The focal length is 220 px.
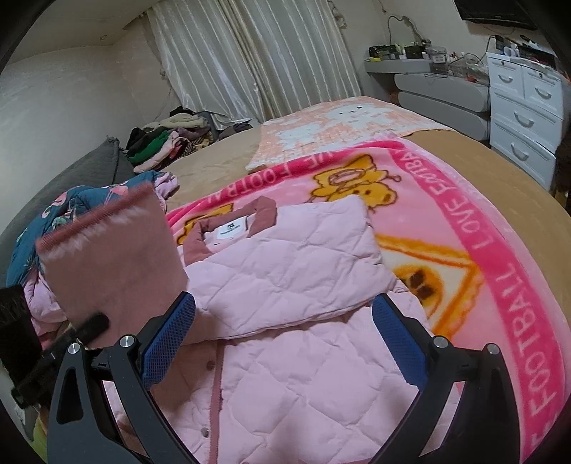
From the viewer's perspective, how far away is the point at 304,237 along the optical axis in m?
0.328

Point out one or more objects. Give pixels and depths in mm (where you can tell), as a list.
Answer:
- pink blanket (499, 257)
- collar (263, 215): 440 mm
- pink jacket (285, 375): 209 mm

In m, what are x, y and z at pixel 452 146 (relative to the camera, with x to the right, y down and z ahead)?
(0.494, -0.258, 0.462)

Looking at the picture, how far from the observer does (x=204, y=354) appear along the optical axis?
10.28 inches

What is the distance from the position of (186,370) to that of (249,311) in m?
0.136

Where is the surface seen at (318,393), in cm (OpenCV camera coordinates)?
(3.5, 16.5, 18.0)

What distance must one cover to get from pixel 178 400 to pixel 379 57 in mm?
3017

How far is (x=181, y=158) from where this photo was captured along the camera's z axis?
1767 mm

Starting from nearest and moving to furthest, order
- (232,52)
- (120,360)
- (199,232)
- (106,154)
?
(120,360) < (199,232) < (106,154) < (232,52)

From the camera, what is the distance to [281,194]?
0.557 m

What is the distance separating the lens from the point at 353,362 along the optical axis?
195 millimetres

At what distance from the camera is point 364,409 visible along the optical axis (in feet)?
0.491

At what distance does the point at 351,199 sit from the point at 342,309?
0.195m

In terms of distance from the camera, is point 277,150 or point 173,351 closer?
point 173,351

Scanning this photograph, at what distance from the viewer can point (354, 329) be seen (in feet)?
0.729

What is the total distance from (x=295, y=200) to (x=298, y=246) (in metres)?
0.221

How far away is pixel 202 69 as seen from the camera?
6.288ft

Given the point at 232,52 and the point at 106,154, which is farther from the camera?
the point at 232,52
